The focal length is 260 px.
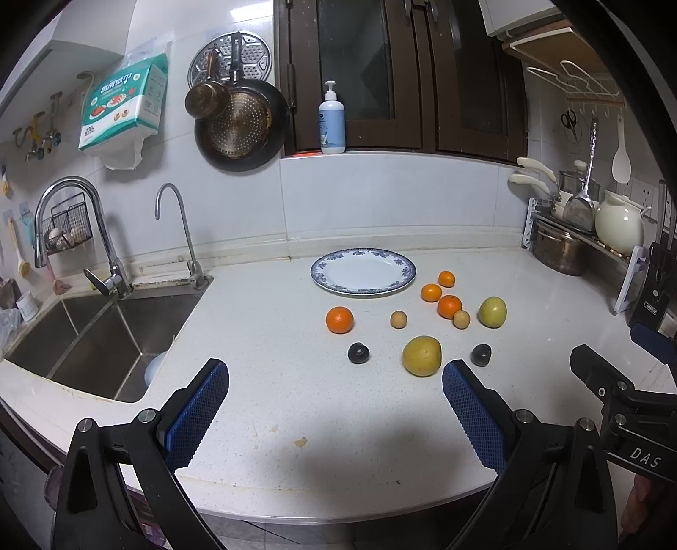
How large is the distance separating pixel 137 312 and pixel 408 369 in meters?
0.68

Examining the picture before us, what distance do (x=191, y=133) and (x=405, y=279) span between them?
59.9cm

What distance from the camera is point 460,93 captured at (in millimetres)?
517

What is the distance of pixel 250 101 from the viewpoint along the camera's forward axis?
0.42 metres

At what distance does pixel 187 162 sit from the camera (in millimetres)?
509

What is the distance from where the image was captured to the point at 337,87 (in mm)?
521

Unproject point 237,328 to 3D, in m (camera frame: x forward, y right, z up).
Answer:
(0.400, -0.160, -0.067)

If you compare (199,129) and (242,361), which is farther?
(199,129)

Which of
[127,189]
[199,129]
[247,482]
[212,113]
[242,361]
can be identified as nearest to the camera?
[247,482]

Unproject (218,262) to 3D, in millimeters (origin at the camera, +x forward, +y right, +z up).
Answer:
(631, -306, 65)

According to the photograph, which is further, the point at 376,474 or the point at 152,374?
the point at 152,374

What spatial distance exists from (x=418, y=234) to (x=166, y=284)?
2.208 ft

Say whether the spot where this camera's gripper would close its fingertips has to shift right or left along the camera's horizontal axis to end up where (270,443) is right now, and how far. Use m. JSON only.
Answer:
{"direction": "left", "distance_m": 0.066}

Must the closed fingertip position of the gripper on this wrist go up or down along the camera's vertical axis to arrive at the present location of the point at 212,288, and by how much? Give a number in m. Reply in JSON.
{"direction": "up", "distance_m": 0.033}

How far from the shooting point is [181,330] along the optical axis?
15.54 inches

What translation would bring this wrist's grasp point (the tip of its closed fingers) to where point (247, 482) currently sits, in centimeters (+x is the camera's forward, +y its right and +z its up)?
(5.3, -8.2, -14.9)

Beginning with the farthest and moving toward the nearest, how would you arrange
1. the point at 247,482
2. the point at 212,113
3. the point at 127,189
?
1. the point at 127,189
2. the point at 212,113
3. the point at 247,482

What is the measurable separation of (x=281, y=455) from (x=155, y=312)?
55.0 centimetres

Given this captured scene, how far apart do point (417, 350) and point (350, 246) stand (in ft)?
1.32

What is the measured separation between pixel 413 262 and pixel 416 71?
0.53 meters

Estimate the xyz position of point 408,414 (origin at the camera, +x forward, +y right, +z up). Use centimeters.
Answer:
(25.0, 7.9, -13.7)

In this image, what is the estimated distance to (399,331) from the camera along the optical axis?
378mm

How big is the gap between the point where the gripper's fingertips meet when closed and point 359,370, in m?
0.20

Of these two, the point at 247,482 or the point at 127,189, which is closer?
the point at 247,482

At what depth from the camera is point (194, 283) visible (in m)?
0.55

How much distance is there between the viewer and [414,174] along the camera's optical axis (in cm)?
57.5

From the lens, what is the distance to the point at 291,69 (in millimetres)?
469
